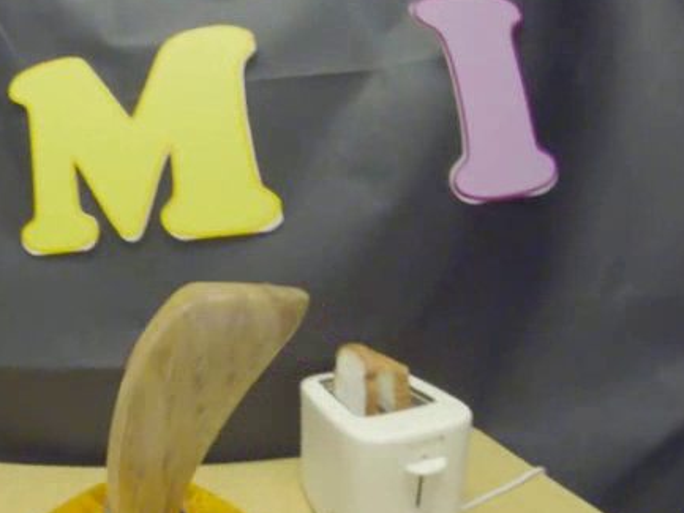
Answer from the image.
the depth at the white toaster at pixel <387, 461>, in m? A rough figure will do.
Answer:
~0.43 m
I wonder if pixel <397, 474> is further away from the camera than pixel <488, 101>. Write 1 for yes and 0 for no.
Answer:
0
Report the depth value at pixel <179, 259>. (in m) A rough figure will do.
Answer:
~0.61 m
